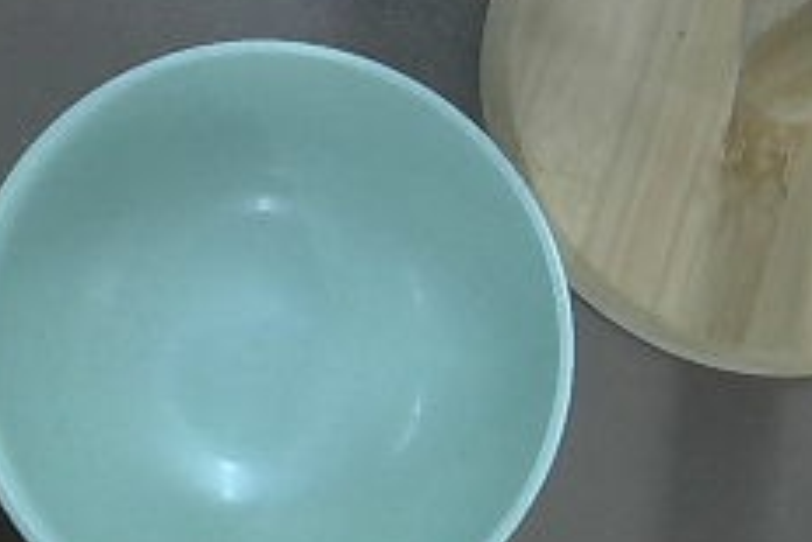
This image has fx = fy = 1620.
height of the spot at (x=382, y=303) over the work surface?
1.6 cm
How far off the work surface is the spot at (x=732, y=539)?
0.0 cm
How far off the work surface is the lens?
41.0 cm
